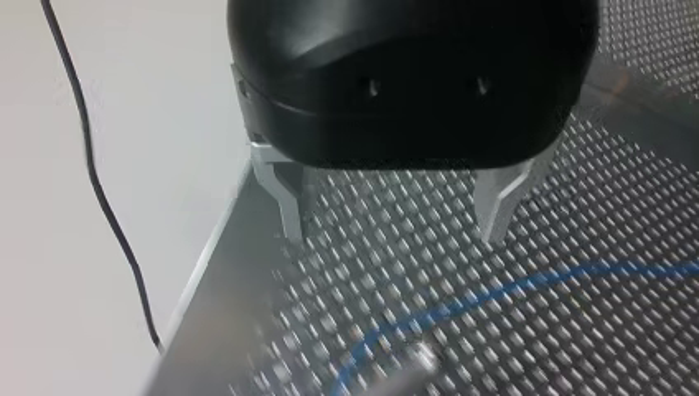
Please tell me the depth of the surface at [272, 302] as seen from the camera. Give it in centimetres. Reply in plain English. That's 33.9 cm.
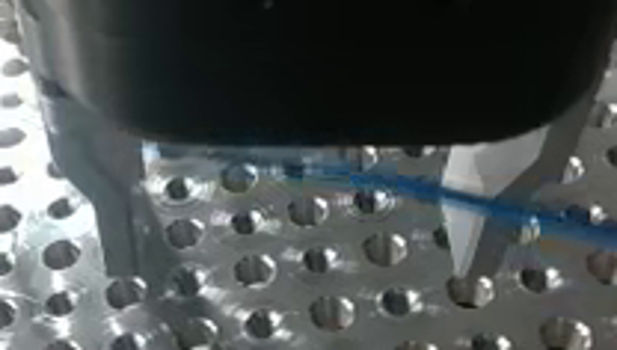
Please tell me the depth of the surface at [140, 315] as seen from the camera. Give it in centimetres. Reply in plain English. That's 18.7 cm.
